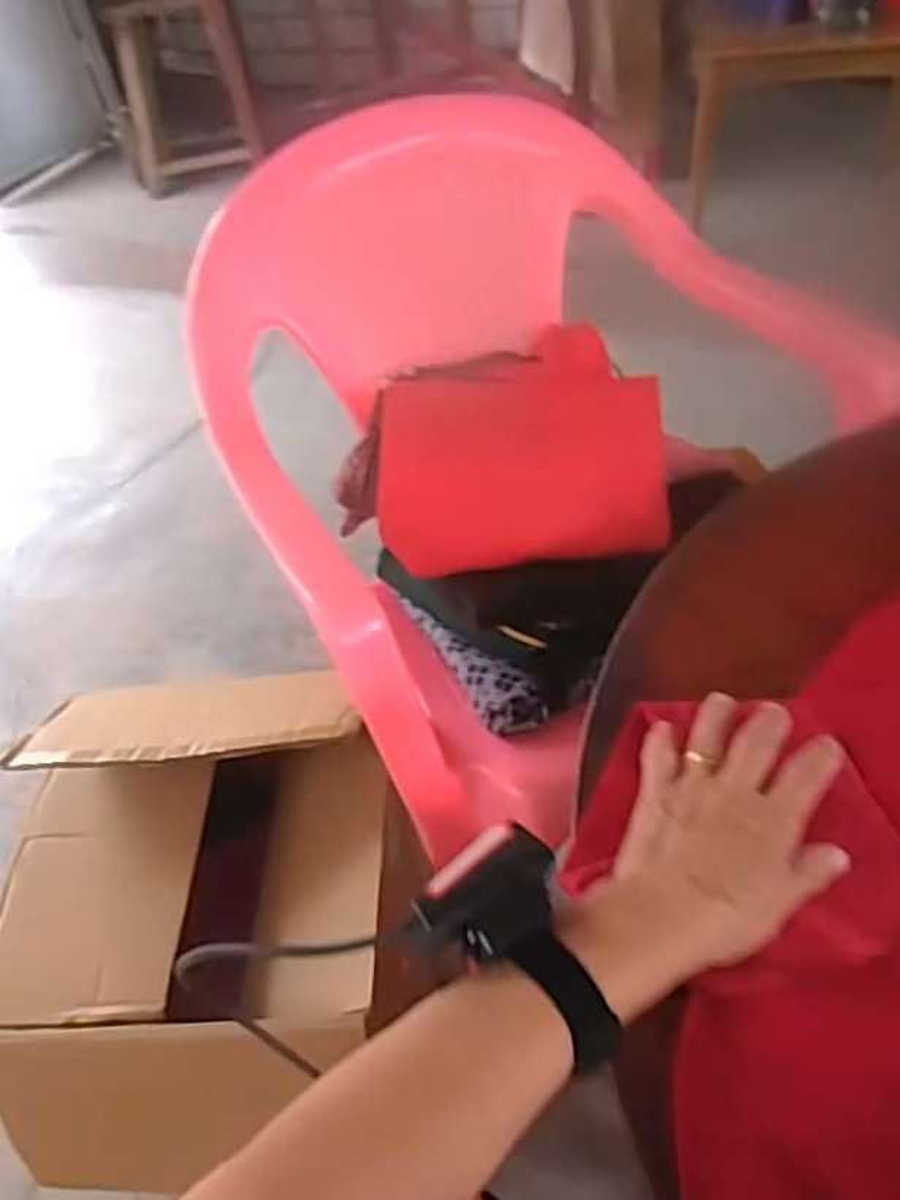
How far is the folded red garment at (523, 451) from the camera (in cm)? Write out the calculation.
Endpoints: (378, 451), (664, 451)
Physical size ≈ 25.3 cm
Size in the image = 664 − 378 = 286 px
Focal length ≈ 890 px
Distance = focal length × physical size / size in the image = 890 × 25.3 / 286 = 78.7 cm
